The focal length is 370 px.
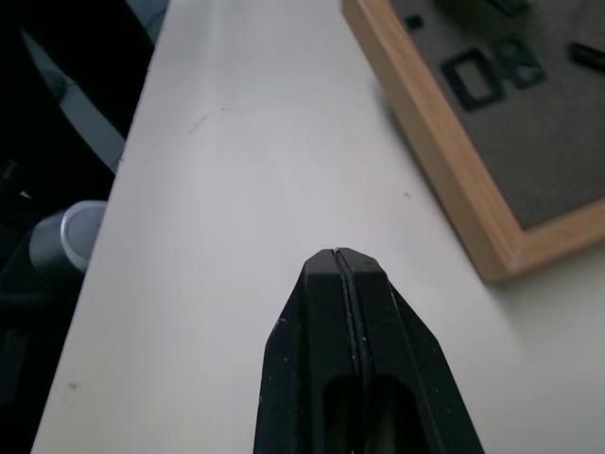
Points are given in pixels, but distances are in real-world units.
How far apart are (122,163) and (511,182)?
187 millimetres

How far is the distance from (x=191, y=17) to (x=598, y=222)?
0.881 feet

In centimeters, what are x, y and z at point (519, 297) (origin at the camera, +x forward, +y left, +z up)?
(12.1, -7.3, -2.3)

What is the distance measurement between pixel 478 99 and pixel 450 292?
0.072 metres

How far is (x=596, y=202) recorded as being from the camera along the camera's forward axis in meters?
0.114

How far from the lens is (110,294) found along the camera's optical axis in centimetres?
16.2

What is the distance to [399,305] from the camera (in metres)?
0.073

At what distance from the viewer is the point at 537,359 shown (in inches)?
4.41

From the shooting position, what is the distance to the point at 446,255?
0.133 meters

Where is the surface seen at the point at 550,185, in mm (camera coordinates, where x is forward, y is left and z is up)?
(120, -82, 13)

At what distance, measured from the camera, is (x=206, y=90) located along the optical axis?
217 millimetres

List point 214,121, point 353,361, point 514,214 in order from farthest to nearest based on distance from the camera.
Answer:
point 214,121 > point 514,214 > point 353,361

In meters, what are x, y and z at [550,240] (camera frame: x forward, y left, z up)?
(0.112, -0.077, -0.004)

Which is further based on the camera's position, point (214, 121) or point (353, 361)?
point (214, 121)

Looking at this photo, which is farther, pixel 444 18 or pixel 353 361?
pixel 444 18

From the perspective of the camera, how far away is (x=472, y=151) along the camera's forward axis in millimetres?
126

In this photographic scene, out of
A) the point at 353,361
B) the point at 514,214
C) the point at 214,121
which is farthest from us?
the point at 214,121

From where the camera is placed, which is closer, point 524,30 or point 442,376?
point 442,376

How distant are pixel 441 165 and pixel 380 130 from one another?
0.044 meters

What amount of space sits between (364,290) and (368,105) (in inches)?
4.91

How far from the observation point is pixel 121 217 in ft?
0.604

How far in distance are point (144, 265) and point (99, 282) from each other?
22 mm

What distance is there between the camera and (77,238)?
29.7 cm
